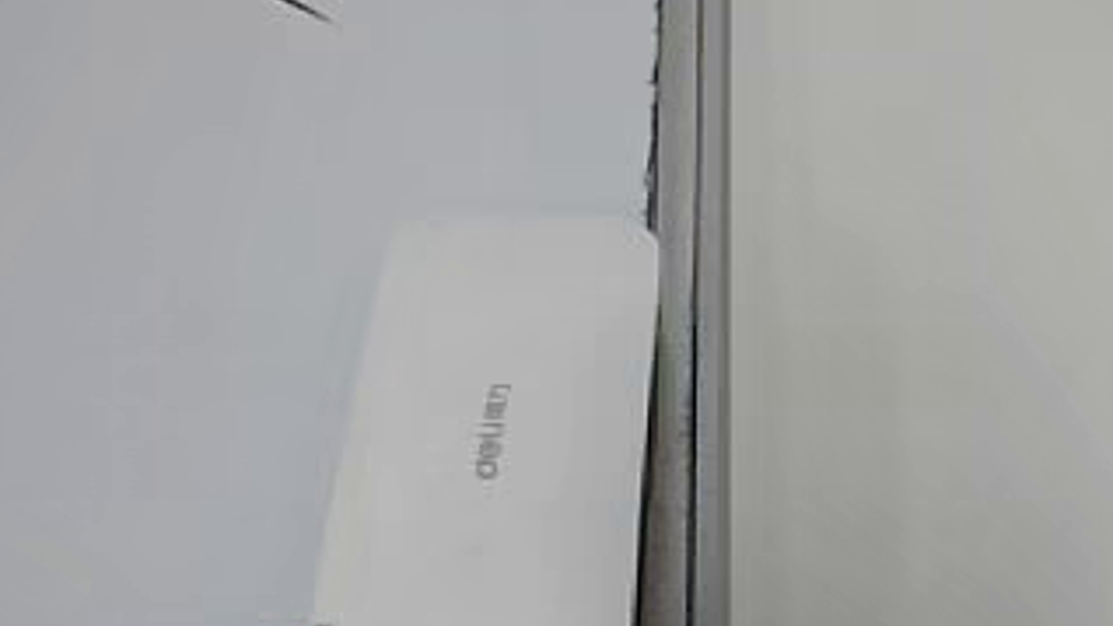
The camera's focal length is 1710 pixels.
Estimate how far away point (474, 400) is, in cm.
36.1
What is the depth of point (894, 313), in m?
0.406
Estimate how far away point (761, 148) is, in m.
0.436
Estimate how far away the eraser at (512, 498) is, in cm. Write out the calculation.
Real size ≈ 6.2 cm
Edges: (337, 485), (637, 508)
Size in pixels = √((637 - 337)² + (508 - 485)²) = 301 px
Depth = focal length · real size / size in pixels = 1710 · 6.2 / 301 = 35.2 cm
